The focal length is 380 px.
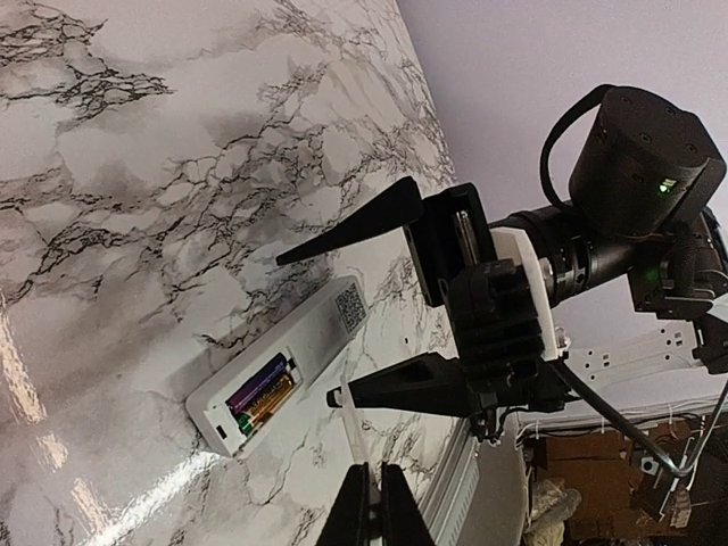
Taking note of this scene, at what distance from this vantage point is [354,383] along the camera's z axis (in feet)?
0.692

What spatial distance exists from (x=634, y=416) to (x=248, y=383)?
0.843 m

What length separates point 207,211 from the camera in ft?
0.624

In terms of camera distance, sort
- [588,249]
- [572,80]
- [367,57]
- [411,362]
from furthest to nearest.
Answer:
[572,80] → [367,57] → [411,362] → [588,249]

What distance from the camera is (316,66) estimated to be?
0.310 m

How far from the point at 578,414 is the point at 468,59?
30.58 inches

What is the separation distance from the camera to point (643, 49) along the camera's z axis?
483 mm

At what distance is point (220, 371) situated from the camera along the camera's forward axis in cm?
17.3

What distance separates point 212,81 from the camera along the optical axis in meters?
0.201

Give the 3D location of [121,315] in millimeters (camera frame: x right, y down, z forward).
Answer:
(-106, 15, 139)

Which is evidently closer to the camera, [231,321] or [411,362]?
[231,321]

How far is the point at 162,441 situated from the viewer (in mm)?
142

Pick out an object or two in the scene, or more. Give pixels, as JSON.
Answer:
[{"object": "thin white strip", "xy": [350, 427]}]

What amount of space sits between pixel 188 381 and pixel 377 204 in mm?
122

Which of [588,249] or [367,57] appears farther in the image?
[367,57]

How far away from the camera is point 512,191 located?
671 millimetres

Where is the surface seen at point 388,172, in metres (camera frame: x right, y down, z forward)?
(0.018, -0.116, 0.401)

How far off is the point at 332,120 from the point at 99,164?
221mm
